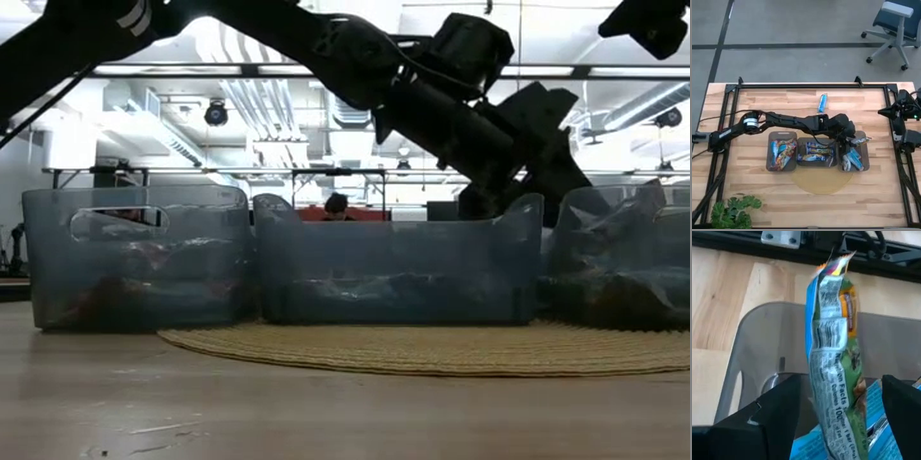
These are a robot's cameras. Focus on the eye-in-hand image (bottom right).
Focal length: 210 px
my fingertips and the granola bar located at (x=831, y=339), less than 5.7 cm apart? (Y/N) Y
